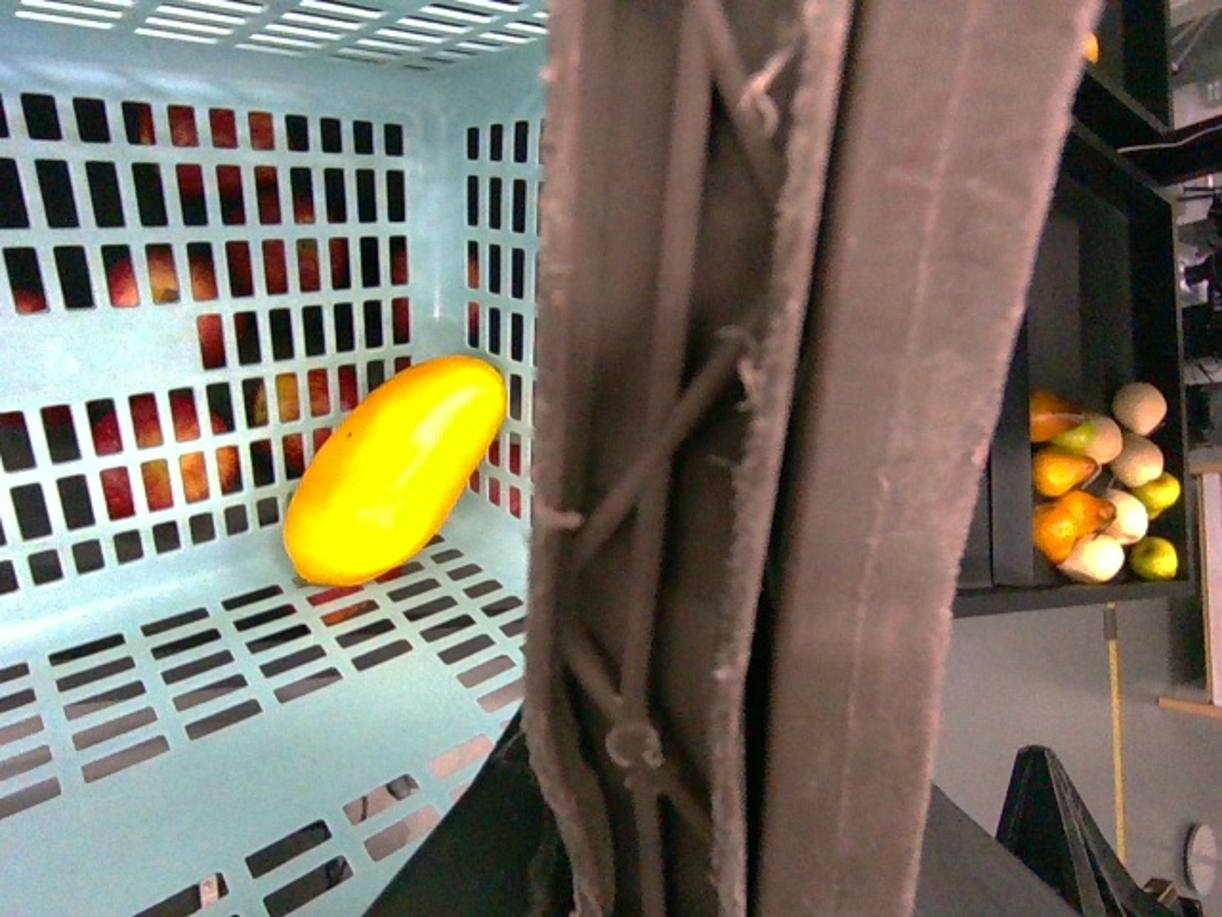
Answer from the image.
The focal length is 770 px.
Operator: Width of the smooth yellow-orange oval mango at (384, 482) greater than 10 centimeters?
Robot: no
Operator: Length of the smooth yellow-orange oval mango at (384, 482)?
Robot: 11.1 centimeters
